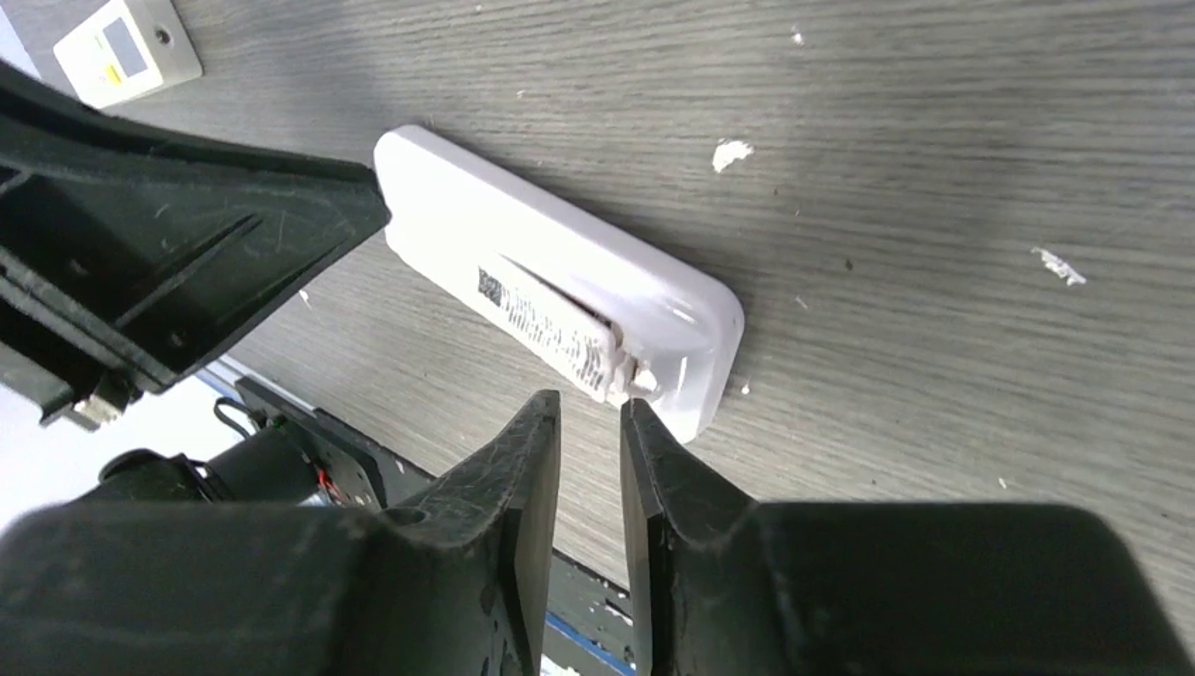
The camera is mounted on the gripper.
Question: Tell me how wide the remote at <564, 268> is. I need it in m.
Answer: Best guess: 0.041 m.

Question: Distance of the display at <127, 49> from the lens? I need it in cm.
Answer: Somewhere near 27.5 cm.

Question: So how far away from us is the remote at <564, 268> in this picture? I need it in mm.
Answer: The depth is 156 mm.

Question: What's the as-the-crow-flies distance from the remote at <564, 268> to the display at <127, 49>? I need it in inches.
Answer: I get 10.4 in.

